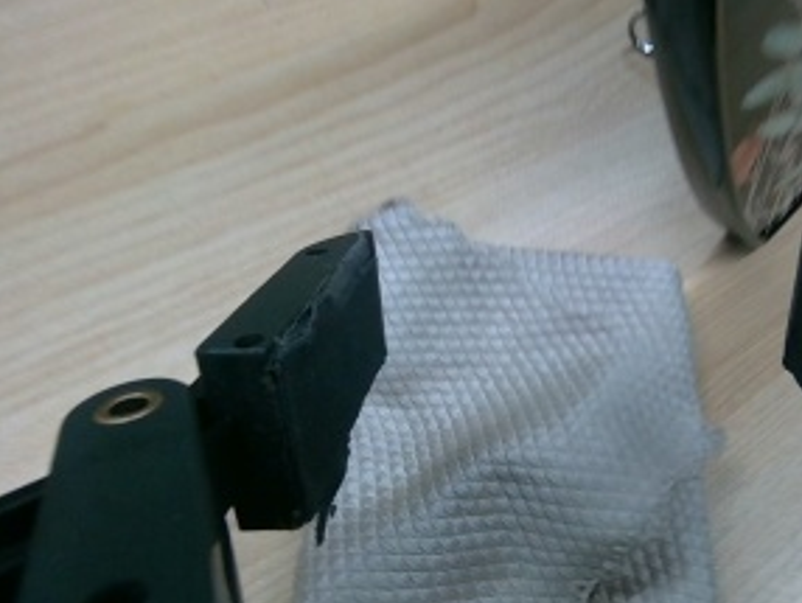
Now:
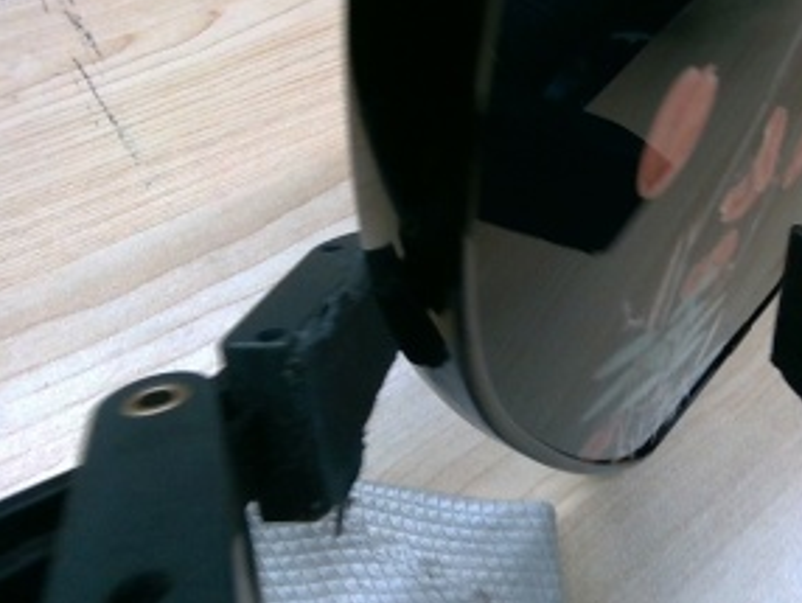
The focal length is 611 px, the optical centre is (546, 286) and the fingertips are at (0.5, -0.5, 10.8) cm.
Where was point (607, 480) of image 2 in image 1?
[738, 261]
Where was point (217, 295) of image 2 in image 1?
[348, 110]
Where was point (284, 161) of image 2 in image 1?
[403, 6]
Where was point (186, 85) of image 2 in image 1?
out of view
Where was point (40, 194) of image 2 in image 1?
[186, 29]
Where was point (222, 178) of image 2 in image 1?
[346, 18]
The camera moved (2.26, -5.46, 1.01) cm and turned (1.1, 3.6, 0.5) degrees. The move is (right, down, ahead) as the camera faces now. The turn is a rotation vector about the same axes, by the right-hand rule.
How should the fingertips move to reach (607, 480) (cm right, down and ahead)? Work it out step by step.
In image 1: (738, 261)
Lens distortion: small
With the camera's turn undone = (738, 261) rotated by (-1.1, -3.6, -0.5) degrees = (696, 272)
Parallax in y = 272 - 480 = -208 px
Pixels from centre = 272 - 286 = -14 px
Depth = (focal length * move down - pixels from centre * move ahead) / parallax = (611 * (-5.46) - (-14) * 1.01) / (-208) = (-3336.06 - (-14.14)) / (-208) = -3321.92 / (-208) = 16.0 cm
Right of the camera = (x - centre x) * depth / focal length = (607 - 546) * 16.0 / 611 = 1.6 cm
Down from the camera = (y - centre y) * depth / focal length = (480 - 286) * 16.0 / 611 = 5.1 cm
Offset = (right, down, depth) - fingertips = (1.6, 5.1, 16.0) - (0.5, -0.5, 10.8) = (1.1, 5.6, 5.2) cm
Between the fingers? no
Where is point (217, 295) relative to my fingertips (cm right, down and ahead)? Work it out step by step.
In image 1: (348, 110)
Lens distortion: small
With the camera's turn undone = (348, 110) rotated by (-1.1, -3.6, -0.5) degrees = (304, 121)
Parallax in y = 121 - 295 = -174 px
Pixels from centre = 121 - 286 = -165 px
Depth = (focal length * move down - pixels from centre * move ahead) / parallax = (611 * (-5.46) - (-165) * 1.01) / (-174) = (-3336.06 - (-166.65)) / (-174) = -3169.41 / (-174) = 18.2 cm
Right of the camera = (x - centre x) * depth / focal length = (217 - 546) * 18.2 / 611 = -9.8 cm
Down from the camera = (y - centre y) * depth / focal length = (295 - 286) * 18.2 / 611 = 0.3 cm
Offset = (right, down, depth) - fingertips = (-9.8, 0.3, 18.2) - (0.5, -0.5, 10.8) = (-10.3, 0.8, 7.4) cm
Between the fingers? no
